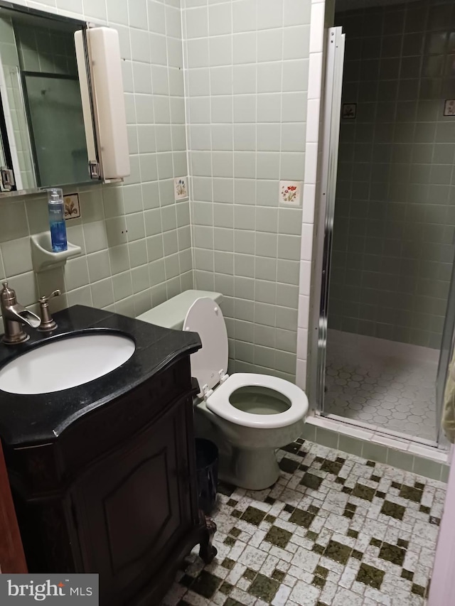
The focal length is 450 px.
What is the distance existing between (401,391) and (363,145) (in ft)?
4.95

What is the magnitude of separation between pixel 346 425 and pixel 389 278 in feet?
3.93

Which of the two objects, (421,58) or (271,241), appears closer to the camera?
(271,241)

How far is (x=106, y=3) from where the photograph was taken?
1590 mm

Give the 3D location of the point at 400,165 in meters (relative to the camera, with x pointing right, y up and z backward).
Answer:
(1.05, 0.83, -2.74)

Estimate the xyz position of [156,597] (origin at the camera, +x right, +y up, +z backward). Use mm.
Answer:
(-207, -865, -1330)

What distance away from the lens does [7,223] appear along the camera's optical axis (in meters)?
1.39

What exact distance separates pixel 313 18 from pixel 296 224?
2.51ft

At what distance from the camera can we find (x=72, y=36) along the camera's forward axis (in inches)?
57.3

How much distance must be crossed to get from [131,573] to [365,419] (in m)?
1.47

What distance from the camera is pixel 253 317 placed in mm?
2189

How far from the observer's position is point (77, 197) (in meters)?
1.60

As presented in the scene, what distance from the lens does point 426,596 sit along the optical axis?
57.5 inches

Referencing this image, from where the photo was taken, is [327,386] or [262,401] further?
[327,386]

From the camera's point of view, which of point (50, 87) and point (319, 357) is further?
point (319, 357)

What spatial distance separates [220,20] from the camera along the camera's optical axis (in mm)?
1871

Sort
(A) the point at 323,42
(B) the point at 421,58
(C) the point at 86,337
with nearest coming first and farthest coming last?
(C) the point at 86,337
(A) the point at 323,42
(B) the point at 421,58

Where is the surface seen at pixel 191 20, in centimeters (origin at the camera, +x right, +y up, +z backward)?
(-15, 120, -192)

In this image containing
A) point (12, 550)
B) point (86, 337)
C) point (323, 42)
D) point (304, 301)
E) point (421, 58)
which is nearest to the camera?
point (12, 550)

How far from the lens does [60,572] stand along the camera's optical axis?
1.04 m

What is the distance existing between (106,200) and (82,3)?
2.11 ft

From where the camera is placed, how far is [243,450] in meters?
1.92

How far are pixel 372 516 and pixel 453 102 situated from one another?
2.19 m
